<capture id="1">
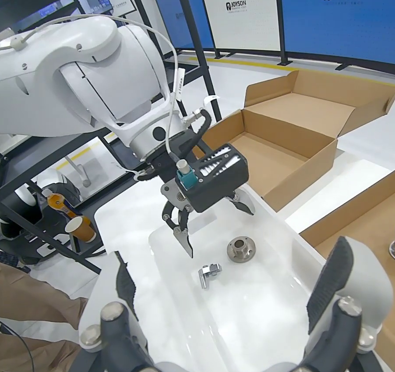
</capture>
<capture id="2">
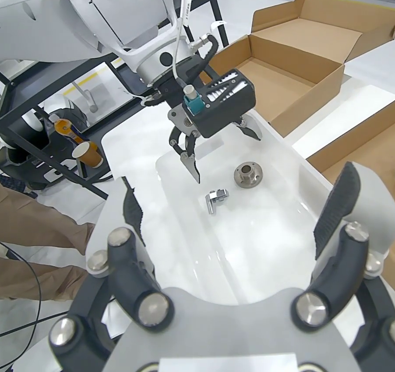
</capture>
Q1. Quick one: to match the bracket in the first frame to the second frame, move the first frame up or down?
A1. Up.

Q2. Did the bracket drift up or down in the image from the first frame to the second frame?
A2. Up.

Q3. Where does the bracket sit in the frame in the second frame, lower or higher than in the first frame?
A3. Higher.

